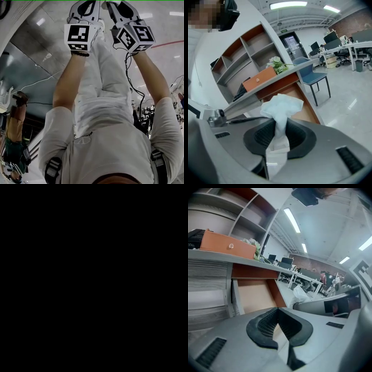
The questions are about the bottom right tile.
Input: which is deeper the knob at (x=232, y=246) or the spot at pixel (x=296, y=244)
Output: the spot at pixel (x=296, y=244)
Input: Work out how far the spot at pixel (x=247, y=304) is from the camera's viewpoint.
Output: 16 centimetres
Input: What's the distance between the spot at pixel (x=247, y=304) and the knob at (x=232, y=246)?
Output: 24 centimetres
